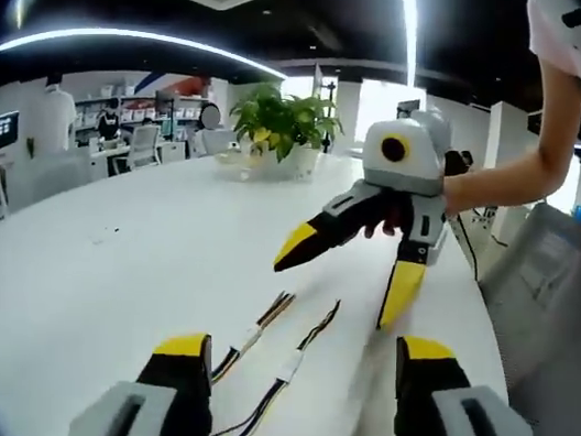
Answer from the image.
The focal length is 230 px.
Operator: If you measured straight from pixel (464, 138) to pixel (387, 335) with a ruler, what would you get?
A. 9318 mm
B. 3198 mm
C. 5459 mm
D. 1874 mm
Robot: C
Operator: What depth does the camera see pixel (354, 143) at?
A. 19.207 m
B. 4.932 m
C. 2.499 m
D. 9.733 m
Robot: B
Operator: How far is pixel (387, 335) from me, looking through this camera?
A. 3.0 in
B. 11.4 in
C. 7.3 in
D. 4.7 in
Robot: C
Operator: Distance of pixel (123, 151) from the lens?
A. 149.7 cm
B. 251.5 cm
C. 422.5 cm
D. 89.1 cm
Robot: B
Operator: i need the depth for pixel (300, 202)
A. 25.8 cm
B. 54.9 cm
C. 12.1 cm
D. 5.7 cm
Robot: B
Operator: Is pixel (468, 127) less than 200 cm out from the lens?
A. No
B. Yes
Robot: A
